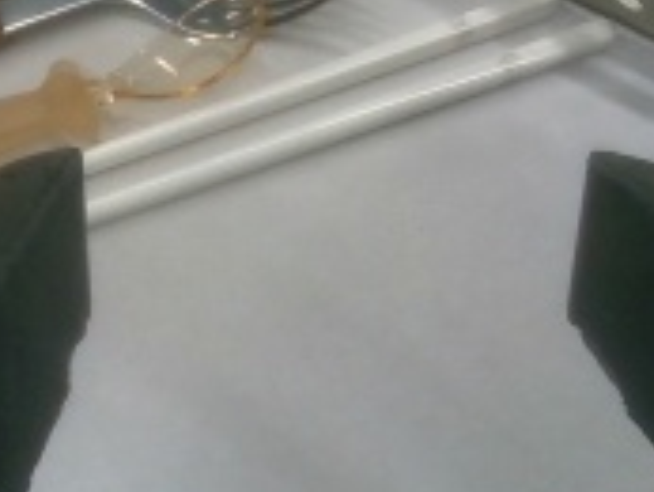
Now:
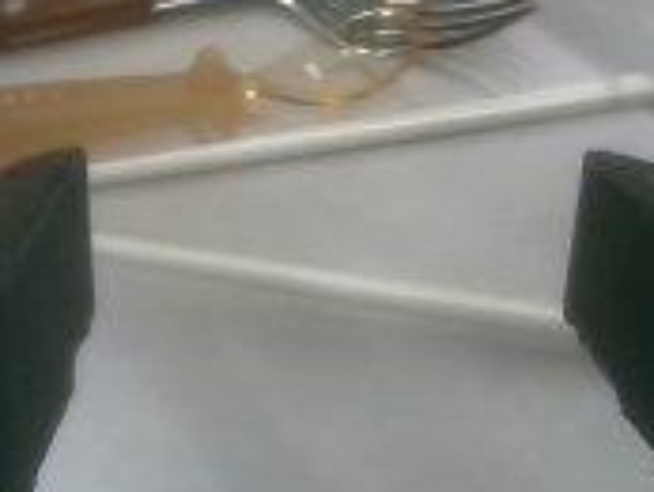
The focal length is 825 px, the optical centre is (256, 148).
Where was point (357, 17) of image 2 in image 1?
[204, 3]
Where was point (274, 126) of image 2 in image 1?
[134, 125]
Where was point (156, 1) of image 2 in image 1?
[4, 25]
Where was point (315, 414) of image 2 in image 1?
[212, 399]
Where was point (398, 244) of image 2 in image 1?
[274, 217]
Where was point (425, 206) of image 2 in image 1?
[295, 176]
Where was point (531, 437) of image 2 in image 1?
[424, 379]
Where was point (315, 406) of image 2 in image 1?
[211, 392]
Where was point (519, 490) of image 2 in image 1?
[419, 433]
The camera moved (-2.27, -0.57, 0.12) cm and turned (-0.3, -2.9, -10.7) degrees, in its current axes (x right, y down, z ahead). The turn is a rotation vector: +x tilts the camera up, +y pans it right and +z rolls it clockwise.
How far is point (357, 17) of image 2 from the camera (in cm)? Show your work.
Match in image 1: (204, 3)
Lens distortion: small
Corrected for the turn = (204, 3) rotated by (0.3, 2.9, 10.7) degrees = (274, -5)
Disparity in x = 274 − 357 = -83 px
Pixels from centre = 274 − 256 = 18 px
Depth = (focal length × move right − pixels from centre × move ahead) ÷ disparity = (825 × (-2.27) − 18 × 0.12) ÷ (-83) = (-1872.75 − 2.16) ÷ (-83) = -1874.91 ÷ (-83) = 22.6 cm
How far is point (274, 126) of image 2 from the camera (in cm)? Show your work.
Match in image 1: (134, 125)
Lens distortion: small
Corrected for the turn = (134, 125) rotated by (0.3, 2.9, 10.7) degrees = (183, 103)
Disparity in x = 183 − 274 = -91 px
Pixels from centre = 183 − 256 = -73 px
Depth = (focal length × move right − pixels from centre × move ahead) ÷ disparity = (825 × (-2.27) − (-73) × 0.12) ÷ (-91) = (-1872.75 − (-8.76)) ÷ (-91) = -1863.99 ÷ (-91) = 20.5 cm
